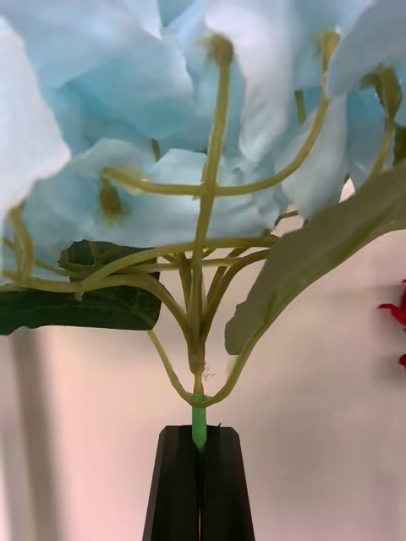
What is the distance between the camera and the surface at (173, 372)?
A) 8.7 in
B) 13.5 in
A
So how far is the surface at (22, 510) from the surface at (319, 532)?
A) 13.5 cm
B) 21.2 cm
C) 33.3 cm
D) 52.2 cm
B
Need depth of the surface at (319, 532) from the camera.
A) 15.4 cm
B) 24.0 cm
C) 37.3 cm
B
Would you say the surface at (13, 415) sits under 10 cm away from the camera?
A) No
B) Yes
A
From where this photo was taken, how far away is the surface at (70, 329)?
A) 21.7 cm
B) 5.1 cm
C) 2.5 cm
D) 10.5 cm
A
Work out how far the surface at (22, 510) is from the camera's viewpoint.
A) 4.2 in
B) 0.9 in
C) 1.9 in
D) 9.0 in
D
